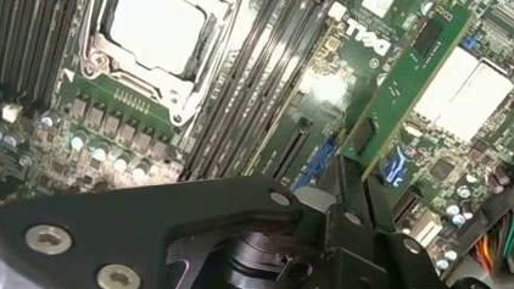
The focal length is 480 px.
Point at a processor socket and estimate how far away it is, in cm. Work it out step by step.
Location: (165, 12)
Edge pixels: (89, 1), (231, 50)
Size in pixels = √((231 − 89)² + (50 − 1)²) = 150 px
Actual size ≈ 7.8 cm
Distance = focal length × actual size / size in pixels = 480 × 7.8 / 150 = 25.0 cm
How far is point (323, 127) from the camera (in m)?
0.288
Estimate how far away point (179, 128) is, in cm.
29.4
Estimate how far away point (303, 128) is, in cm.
28.9
